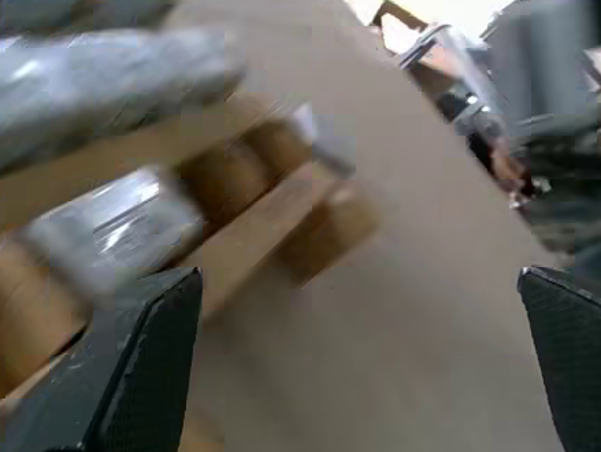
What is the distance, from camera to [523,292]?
107mm

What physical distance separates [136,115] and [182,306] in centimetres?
12.5

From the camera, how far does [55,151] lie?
0.553 feet

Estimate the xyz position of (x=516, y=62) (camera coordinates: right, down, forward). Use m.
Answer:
(0.064, -0.048, 0.159)

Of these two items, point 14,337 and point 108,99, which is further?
point 108,99

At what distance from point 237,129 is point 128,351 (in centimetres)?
19.9

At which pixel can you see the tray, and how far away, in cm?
[244, 230], 20.1 cm

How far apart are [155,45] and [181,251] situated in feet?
0.33

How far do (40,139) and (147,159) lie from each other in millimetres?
44

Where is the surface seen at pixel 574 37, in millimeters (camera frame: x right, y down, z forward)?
(79, -54, 155)

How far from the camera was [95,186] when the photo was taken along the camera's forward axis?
175mm

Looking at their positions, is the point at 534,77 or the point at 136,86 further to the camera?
the point at 136,86

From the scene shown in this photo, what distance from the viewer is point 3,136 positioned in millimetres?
146

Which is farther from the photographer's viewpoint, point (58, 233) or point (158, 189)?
point (158, 189)

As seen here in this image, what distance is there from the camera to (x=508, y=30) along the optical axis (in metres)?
0.16

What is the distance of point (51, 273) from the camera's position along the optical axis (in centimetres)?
13.0

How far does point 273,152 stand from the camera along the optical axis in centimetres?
26.4

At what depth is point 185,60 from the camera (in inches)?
9.20
